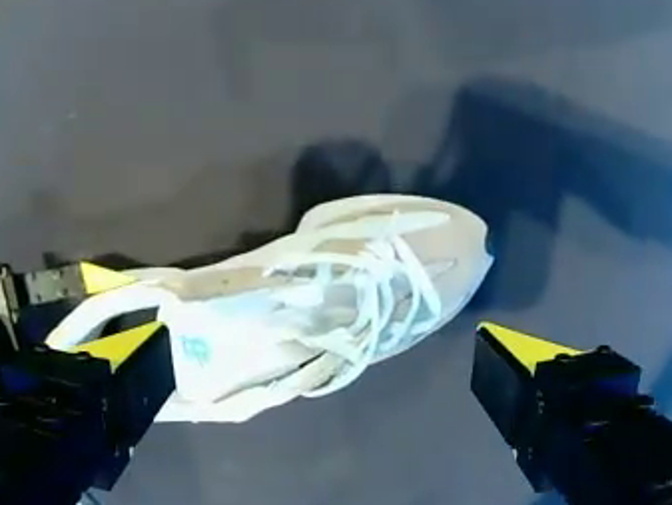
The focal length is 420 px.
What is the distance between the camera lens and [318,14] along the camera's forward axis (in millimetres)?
273

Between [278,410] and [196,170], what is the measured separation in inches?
7.55

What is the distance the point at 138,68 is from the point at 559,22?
356mm

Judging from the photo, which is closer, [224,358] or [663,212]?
[224,358]

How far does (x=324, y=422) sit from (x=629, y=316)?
11.94 inches

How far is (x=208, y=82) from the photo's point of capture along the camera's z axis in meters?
0.273

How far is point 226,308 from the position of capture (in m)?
0.198

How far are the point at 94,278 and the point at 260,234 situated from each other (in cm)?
11.8

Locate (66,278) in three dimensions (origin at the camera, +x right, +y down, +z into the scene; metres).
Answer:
(-0.170, 0.023, 0.229)

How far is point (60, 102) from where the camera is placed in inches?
10.27

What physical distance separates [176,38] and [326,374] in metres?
0.251

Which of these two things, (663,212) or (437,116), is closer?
(437,116)

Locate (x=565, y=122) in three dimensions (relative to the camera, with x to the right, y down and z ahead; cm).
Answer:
(19.6, -10.2, 30.6)

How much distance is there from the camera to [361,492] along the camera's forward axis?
13.12 inches

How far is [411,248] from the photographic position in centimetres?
23.0

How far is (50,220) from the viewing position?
27.4 cm

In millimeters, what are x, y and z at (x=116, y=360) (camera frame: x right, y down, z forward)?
(-50, 27, 87)

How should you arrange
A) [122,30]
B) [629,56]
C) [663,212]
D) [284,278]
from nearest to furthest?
[284,278]
[122,30]
[629,56]
[663,212]

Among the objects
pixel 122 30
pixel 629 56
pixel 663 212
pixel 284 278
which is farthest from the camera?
pixel 663 212

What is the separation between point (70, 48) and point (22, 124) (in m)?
0.074

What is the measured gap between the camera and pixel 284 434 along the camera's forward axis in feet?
1.039

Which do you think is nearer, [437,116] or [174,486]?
[437,116]

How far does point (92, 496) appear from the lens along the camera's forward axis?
31.1cm
